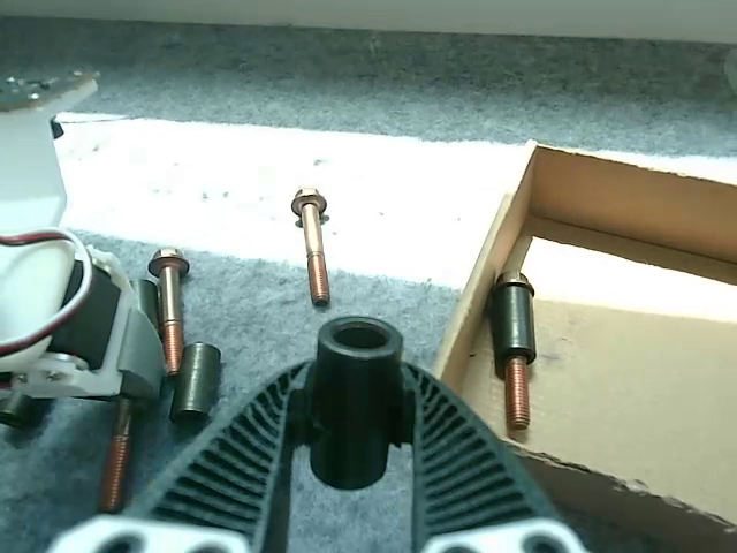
Determine whether the upright sleeve at (361, 415) is narrower than 1.6 inches. Return a boolean.
=> True
the cardboard box at (622, 202) or the upright sleeve at (361, 415) nearer to camera
=> Out of the cardboard box at (622, 202) and the upright sleeve at (361, 415), closest to the camera is the upright sleeve.
Find the real distance, not the image one, between the upright sleeve at (361, 415) and the cardboard box at (622, 202). Give it in inches. A rough figure will do.
=> The real-world distance between the upright sleeve at (361, 415) and the cardboard box at (622, 202) is approximately 8 inches.
